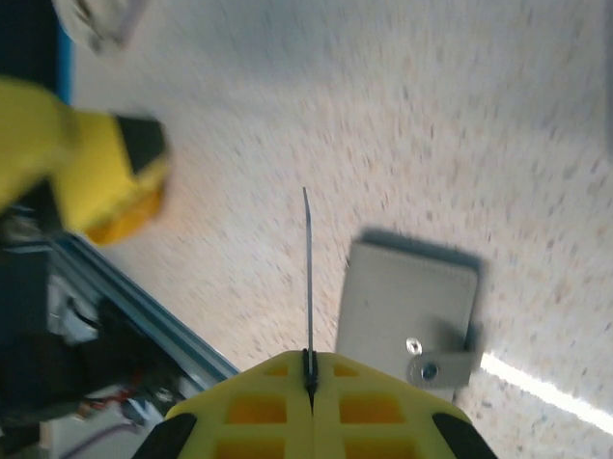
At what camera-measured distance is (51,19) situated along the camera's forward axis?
0.561 m

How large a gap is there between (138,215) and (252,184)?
0.147 metres

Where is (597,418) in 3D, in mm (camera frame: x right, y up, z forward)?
(139, -90, 178)

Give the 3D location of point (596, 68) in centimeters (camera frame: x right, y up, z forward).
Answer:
(13.0, 7.2, 16.8)

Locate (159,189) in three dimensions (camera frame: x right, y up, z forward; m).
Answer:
(-0.156, 0.043, 0.403)

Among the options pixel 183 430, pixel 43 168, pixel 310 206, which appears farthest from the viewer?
pixel 310 206

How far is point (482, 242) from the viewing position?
0.672 feet

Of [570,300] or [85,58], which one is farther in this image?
[85,58]

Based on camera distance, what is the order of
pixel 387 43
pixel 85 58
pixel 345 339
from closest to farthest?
1. pixel 387 43
2. pixel 345 339
3. pixel 85 58

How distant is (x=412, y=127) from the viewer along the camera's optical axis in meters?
0.225

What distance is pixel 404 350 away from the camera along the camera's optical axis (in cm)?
22.8

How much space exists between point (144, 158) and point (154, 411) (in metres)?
0.401

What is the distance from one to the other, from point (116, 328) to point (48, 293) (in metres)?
0.281

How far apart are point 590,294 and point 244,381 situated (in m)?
0.178

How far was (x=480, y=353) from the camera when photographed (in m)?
0.210

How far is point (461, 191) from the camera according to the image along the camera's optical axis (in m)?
0.210

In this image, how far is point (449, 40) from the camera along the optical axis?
208mm

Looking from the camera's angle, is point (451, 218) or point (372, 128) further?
point (372, 128)

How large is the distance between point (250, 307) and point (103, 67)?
369mm

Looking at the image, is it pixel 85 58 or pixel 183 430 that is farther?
pixel 85 58

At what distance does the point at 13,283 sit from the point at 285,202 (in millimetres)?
584

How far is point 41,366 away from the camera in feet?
1.204

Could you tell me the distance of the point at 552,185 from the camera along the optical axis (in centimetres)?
18.2
